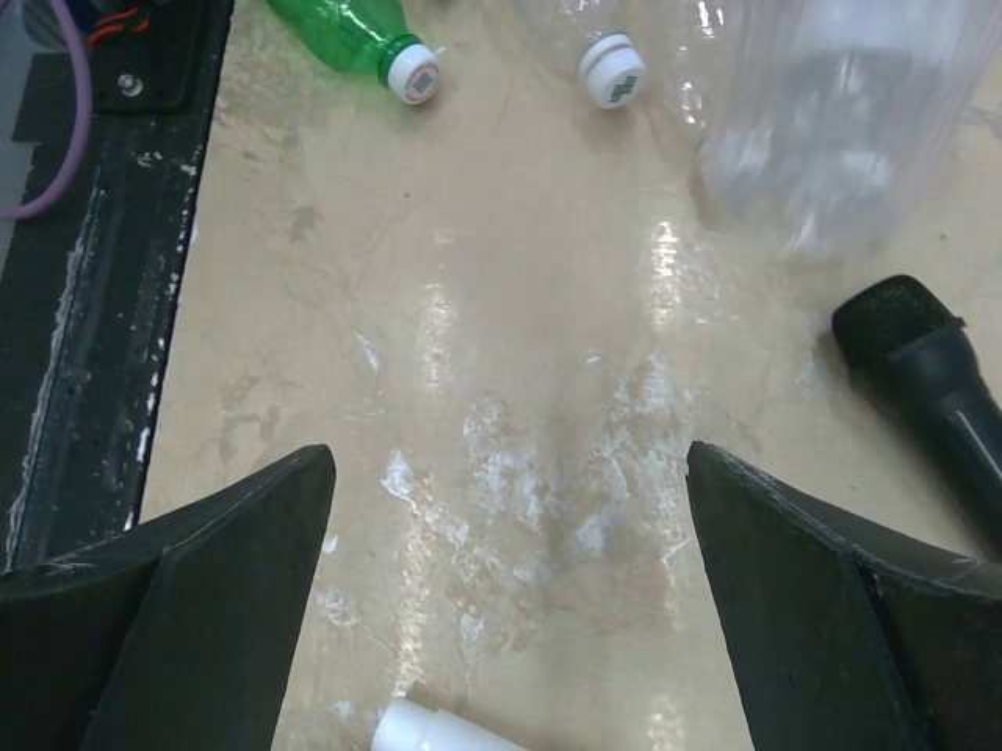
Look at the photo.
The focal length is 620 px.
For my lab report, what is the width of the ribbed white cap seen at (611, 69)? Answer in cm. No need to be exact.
About 3 cm
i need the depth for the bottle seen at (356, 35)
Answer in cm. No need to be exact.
About 34 cm
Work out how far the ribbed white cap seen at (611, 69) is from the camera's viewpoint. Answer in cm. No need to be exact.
About 31 cm
